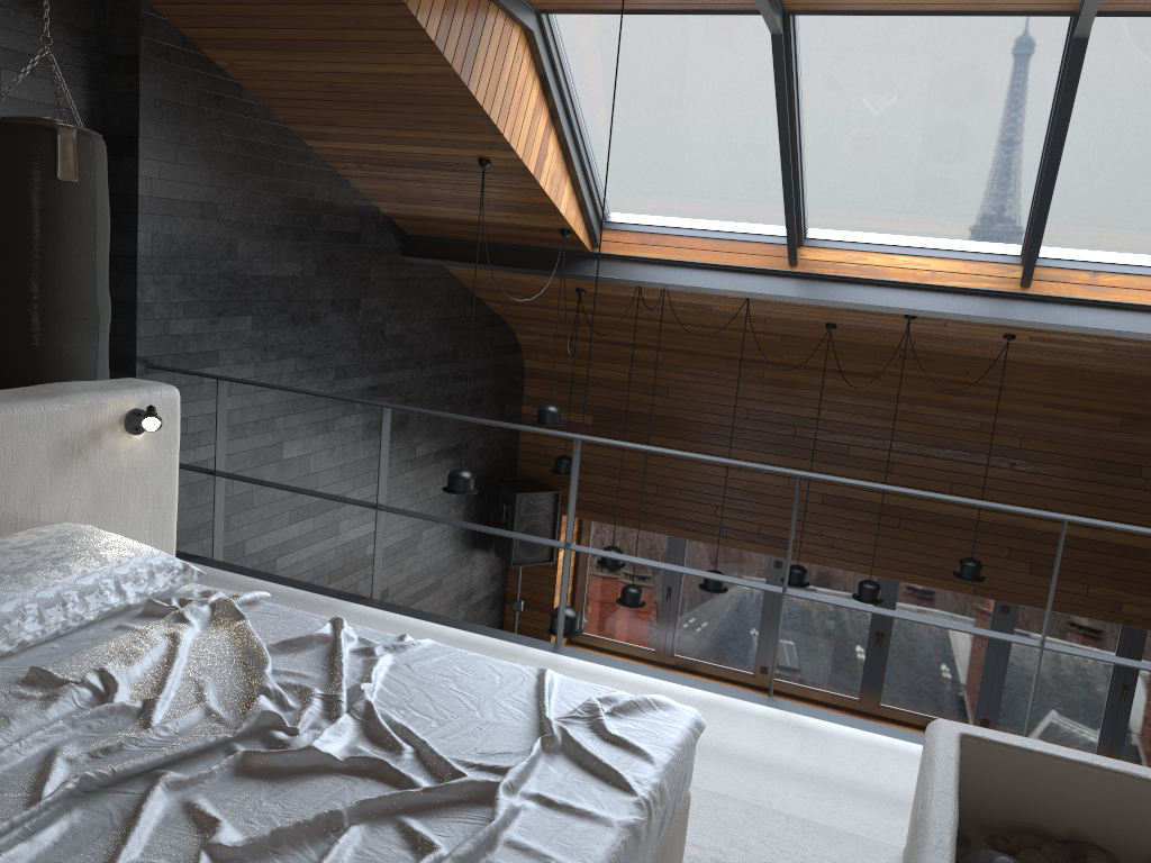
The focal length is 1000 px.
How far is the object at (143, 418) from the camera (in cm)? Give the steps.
Opposite edges: (124, 425), (160, 417)
Physical size ≈ 11.7 cm
Apparent size = √((160 − 124)² + (425 − 417)²) = 37 px
Distance = focal length × physical size ÷ apparent size = 1000 × 11.7 ÷ 37 = 316.2 cm
